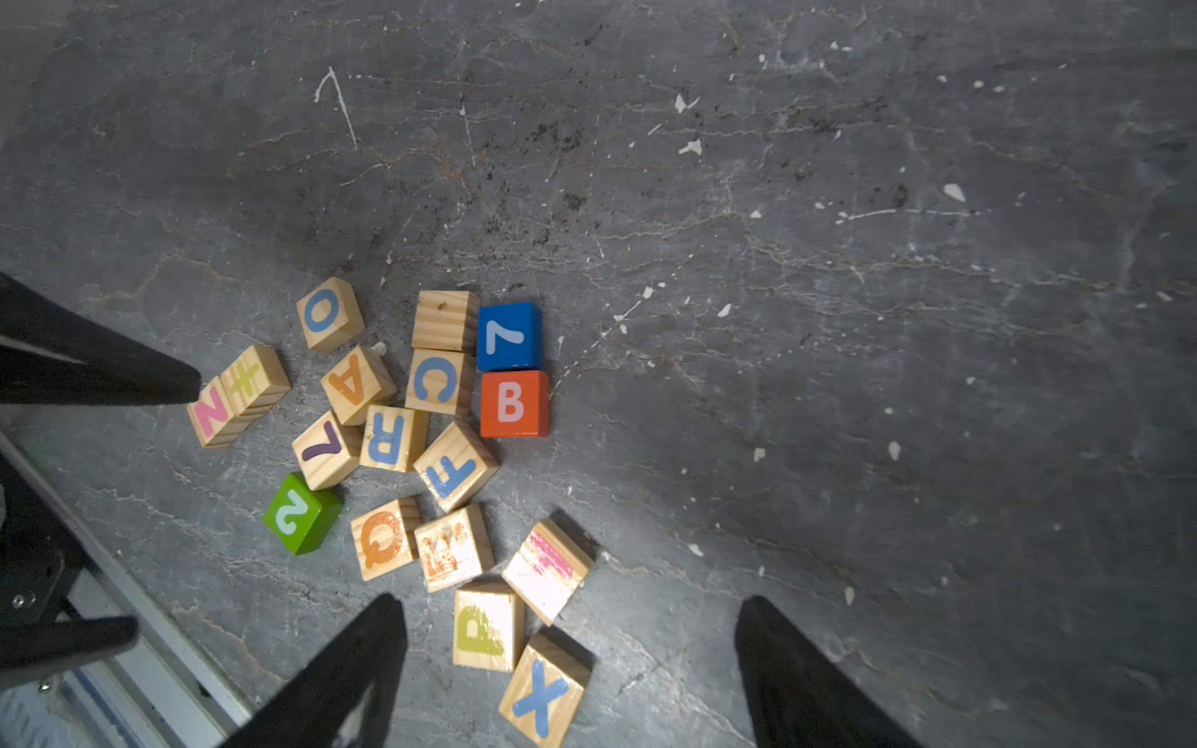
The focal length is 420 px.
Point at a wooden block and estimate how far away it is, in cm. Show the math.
Pixel: (550, 567)
Endpoints: (525, 600), (570, 538)
Size in the image = √((570 - 525)² + (600 - 538)²) = 77 px
True size ≈ 3.2 cm
Distance = focal length · true size / size in the image = 420 · 3.2 / 77 = 17.5 cm
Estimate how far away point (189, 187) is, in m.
0.308
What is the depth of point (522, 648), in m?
0.191
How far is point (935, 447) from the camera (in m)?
0.165
